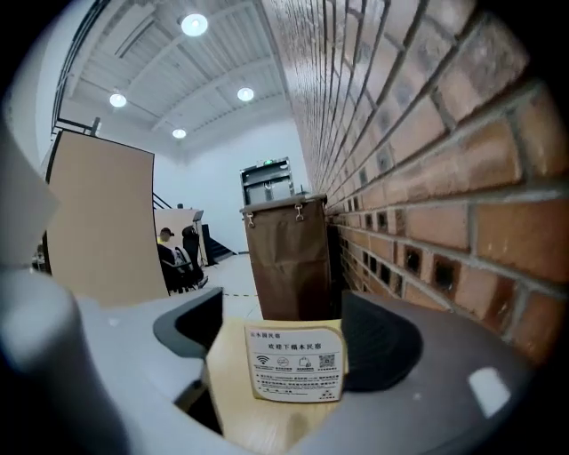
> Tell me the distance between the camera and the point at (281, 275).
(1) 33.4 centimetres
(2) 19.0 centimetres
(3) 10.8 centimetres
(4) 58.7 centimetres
4
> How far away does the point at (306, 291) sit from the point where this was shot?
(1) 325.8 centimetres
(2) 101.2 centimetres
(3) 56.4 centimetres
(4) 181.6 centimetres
3
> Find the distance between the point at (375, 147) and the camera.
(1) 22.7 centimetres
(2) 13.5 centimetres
1
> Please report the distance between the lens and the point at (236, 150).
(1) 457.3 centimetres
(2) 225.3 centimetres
1
